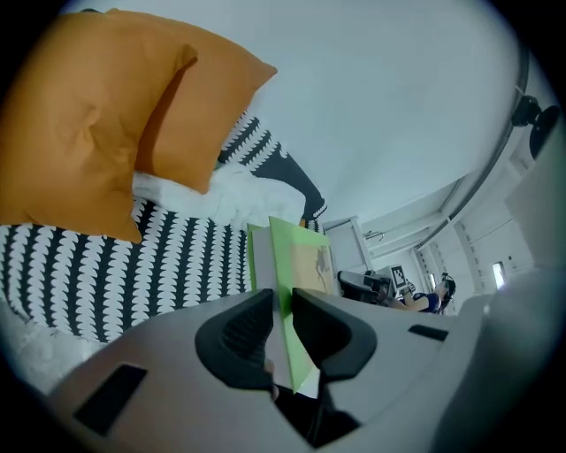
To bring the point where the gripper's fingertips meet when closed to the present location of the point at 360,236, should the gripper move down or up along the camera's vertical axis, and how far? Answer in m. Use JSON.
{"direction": "down", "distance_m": 0.070}

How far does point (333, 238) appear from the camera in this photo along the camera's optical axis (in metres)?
1.22

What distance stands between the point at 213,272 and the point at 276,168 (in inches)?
18.16

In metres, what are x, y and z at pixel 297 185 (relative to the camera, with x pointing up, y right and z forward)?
(0.189, 0.078, 0.655)

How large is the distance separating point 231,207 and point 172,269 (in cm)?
27.8

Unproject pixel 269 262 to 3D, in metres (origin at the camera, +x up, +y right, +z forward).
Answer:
(-0.034, -0.011, 0.111)

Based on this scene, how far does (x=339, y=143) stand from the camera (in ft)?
1.83

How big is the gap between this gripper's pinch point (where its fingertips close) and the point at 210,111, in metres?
0.35

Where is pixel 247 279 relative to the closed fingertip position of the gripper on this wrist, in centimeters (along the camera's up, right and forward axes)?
(-15.0, -13.4, 34.4)

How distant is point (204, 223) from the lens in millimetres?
406

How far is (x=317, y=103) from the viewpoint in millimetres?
402

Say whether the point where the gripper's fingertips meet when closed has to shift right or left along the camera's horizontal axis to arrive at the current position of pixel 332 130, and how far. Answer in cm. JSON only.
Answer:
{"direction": "right", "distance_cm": 21.2}

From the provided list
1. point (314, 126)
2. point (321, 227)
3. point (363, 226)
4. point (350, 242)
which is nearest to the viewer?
point (314, 126)

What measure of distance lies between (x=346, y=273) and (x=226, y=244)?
1.252ft

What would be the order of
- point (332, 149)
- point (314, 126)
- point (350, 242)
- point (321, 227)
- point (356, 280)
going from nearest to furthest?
point (356, 280), point (314, 126), point (332, 149), point (321, 227), point (350, 242)

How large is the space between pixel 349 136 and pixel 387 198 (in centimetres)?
78.1

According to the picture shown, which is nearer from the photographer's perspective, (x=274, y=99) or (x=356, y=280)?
(x=356, y=280)

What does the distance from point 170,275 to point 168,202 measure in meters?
0.20

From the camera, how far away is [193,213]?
0.36 m

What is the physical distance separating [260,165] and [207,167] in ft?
0.82

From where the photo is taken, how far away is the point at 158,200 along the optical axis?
29.3cm

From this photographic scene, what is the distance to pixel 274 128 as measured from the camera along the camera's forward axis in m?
0.48

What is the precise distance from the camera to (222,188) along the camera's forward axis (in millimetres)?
427

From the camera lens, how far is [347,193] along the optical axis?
87.8 centimetres

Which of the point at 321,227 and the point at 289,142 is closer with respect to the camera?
the point at 289,142

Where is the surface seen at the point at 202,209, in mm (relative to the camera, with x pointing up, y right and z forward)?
(42, -244, 373)

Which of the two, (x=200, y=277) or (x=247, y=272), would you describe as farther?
(x=247, y=272)
